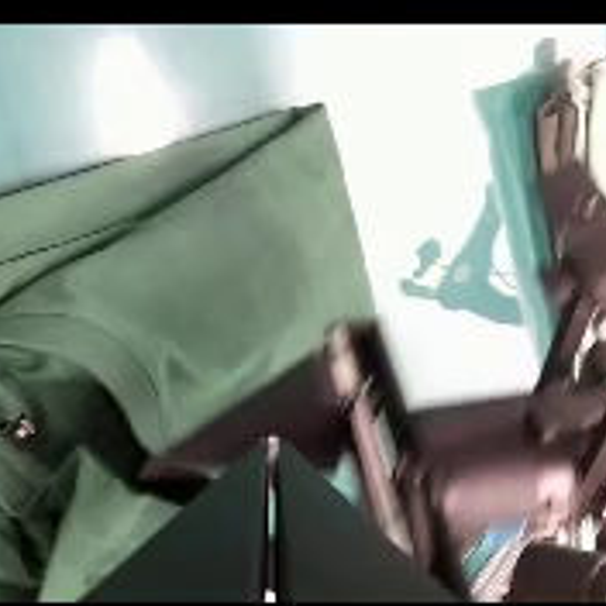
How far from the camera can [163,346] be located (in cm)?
41.8

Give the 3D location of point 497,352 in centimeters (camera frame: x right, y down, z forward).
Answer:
(17.0, 4.4, 73.2)

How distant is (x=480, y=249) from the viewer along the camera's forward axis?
698 mm

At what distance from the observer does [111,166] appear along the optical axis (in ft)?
1.31

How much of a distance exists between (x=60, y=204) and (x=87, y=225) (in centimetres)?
1.8

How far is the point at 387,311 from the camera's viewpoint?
599mm

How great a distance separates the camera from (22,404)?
356mm

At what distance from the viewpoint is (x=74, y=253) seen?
1.258 ft

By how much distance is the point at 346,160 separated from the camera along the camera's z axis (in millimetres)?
551

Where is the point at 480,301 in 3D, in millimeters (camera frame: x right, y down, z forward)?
(149, -1, 703)

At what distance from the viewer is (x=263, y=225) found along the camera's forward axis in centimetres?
46.8

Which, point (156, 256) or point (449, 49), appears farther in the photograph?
point (449, 49)

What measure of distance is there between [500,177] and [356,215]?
0.21 m

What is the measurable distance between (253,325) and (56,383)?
0.13 metres

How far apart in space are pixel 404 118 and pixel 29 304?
0.34 metres

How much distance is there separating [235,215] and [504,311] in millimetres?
363

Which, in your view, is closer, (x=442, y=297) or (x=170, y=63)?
(x=170, y=63)

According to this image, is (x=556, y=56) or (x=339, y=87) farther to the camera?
(x=556, y=56)

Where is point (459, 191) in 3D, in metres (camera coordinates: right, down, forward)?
(0.124, -0.089, 0.667)

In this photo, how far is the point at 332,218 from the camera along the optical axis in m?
0.52

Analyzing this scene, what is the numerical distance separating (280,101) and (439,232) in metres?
0.20
